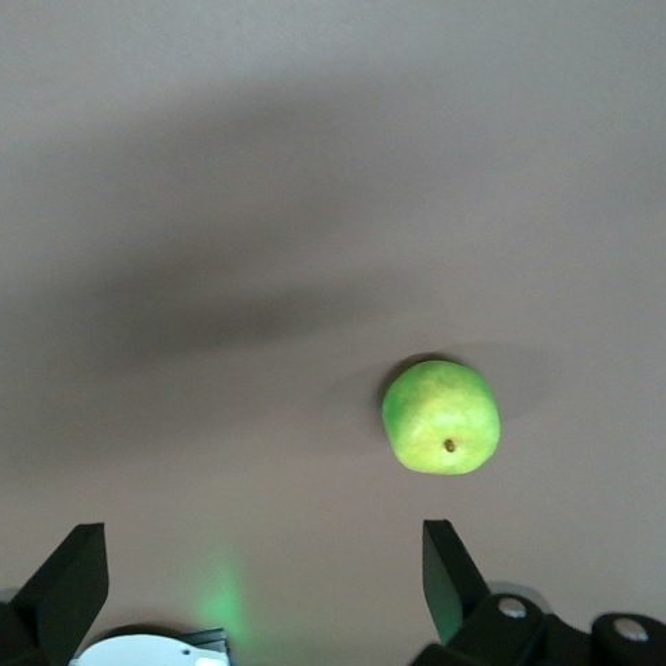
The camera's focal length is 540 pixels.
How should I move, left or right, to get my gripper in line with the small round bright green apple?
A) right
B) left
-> A) right
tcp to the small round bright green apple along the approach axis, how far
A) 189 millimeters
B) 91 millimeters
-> A) 189 millimeters
